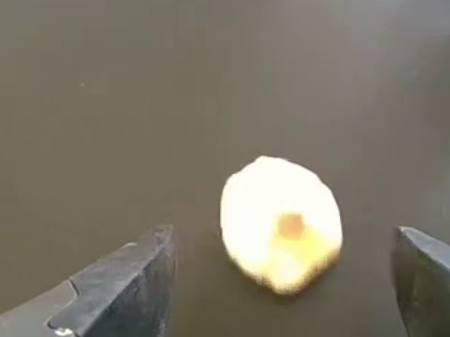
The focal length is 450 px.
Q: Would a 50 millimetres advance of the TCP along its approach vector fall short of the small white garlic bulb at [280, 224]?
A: No
